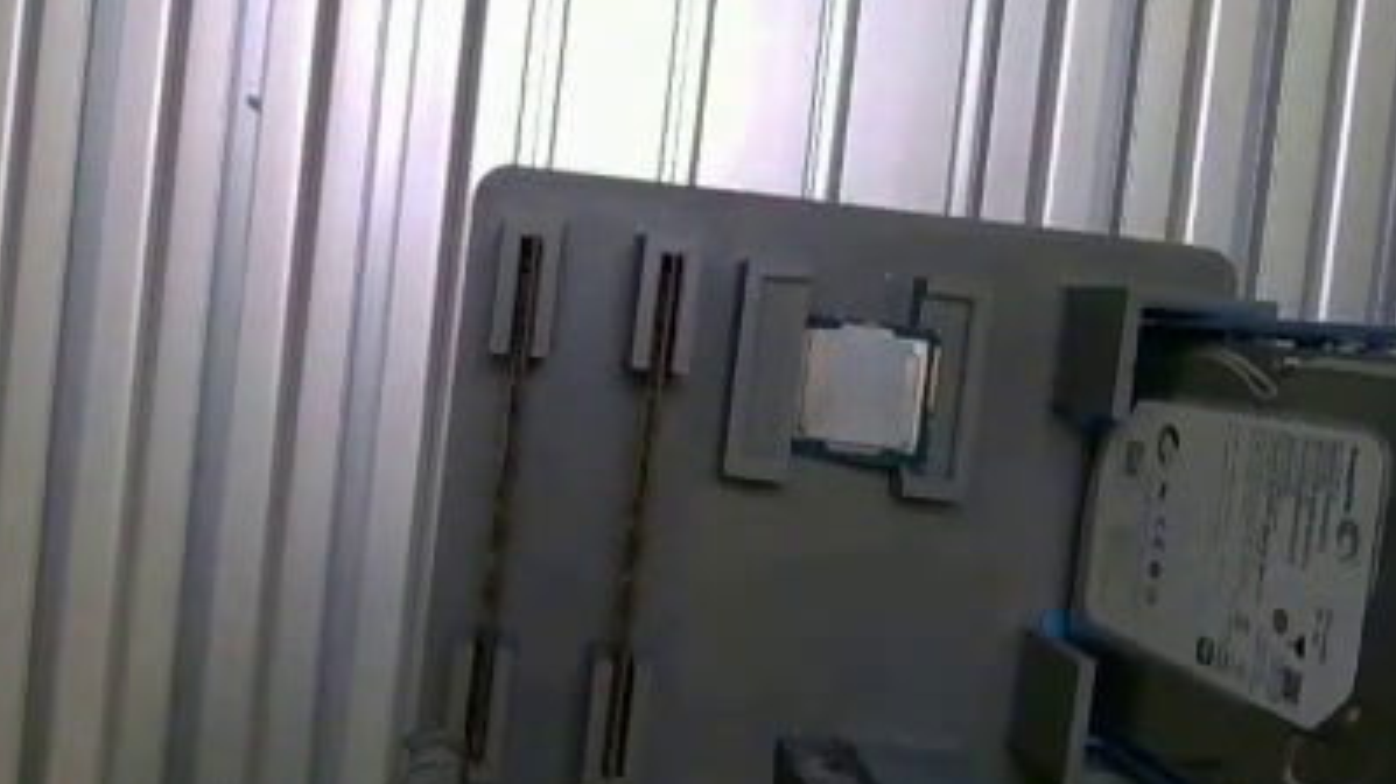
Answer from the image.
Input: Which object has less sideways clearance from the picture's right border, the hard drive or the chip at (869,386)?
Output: the hard drive
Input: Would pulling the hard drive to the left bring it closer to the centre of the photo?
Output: yes
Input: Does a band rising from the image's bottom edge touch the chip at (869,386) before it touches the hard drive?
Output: no
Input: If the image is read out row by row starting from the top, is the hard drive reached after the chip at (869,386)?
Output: yes
